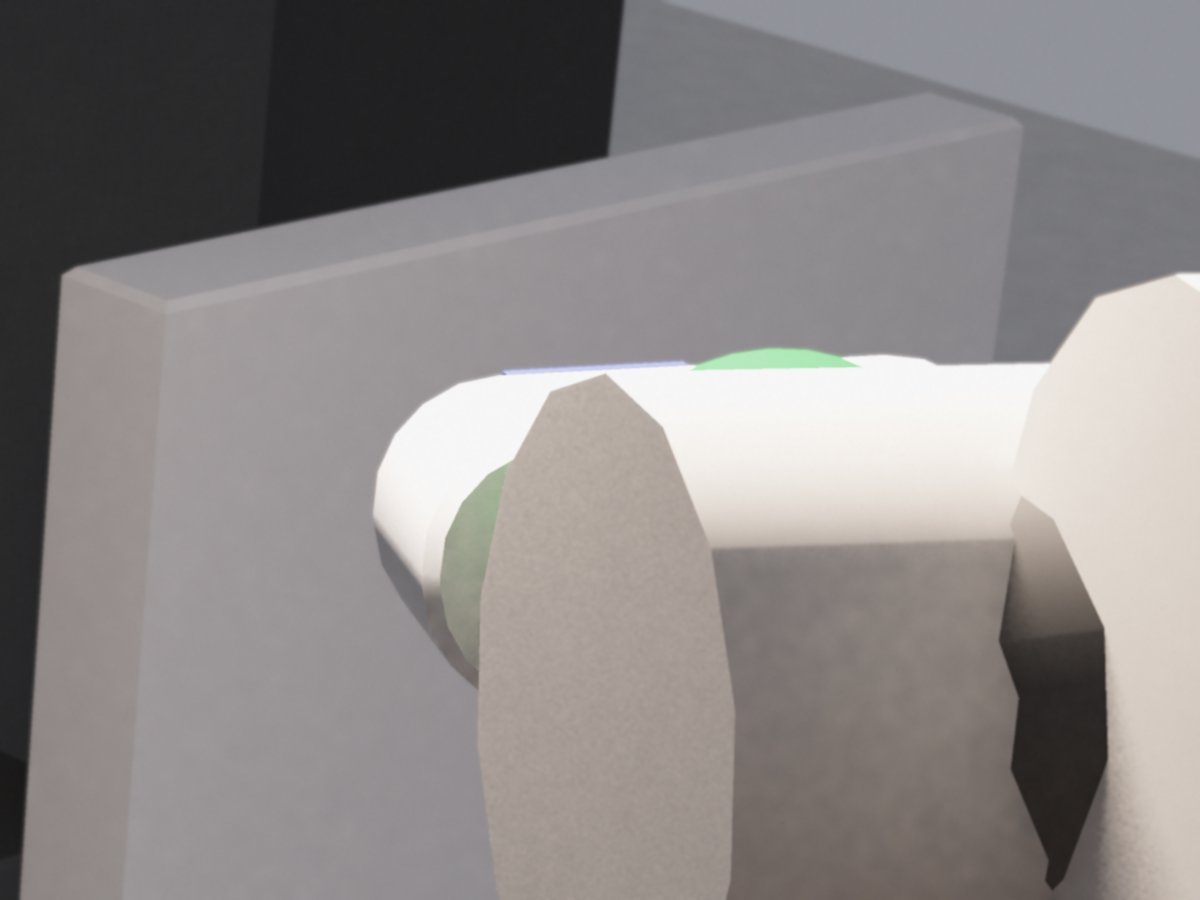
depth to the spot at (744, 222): 7 ft.
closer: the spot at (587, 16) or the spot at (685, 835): The spot at (685, 835).
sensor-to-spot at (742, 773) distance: 2 ft.
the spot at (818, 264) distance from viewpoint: 7 ft.
